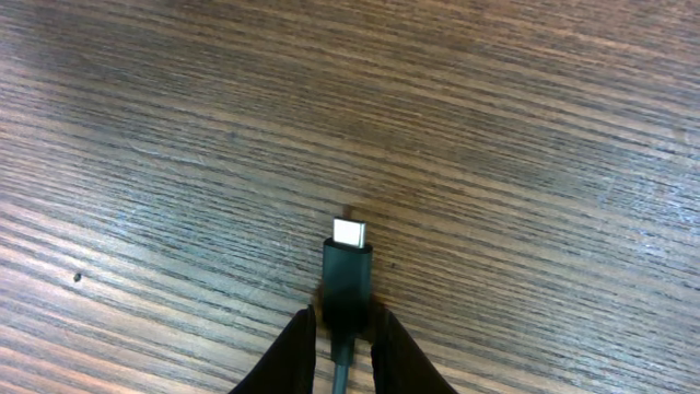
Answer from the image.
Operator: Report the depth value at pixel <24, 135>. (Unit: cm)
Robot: Around 9.7 centimetres.
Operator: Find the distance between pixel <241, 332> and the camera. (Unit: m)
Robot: Around 0.104 metres.
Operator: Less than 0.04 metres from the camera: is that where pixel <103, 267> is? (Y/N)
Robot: N.
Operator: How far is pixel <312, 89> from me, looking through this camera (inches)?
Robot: Around 3.3 inches.
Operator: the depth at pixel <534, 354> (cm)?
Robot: Around 9.4 centimetres.
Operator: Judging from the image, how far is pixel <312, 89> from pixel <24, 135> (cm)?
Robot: Around 8.2 centimetres.
